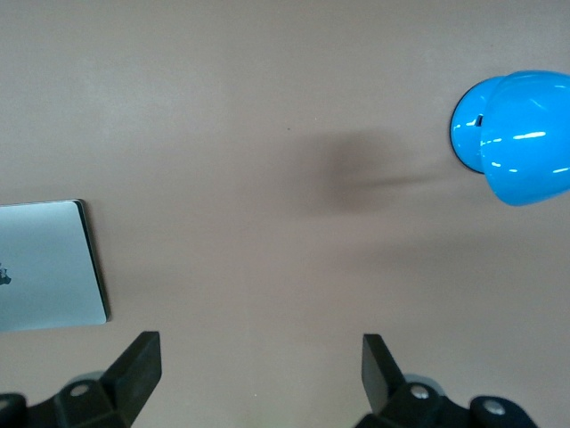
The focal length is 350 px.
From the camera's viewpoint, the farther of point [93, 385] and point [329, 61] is point [329, 61].
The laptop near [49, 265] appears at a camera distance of 54.9 cm.
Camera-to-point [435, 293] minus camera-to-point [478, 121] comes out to 8.2 cm.
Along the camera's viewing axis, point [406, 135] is 51.9 cm out.
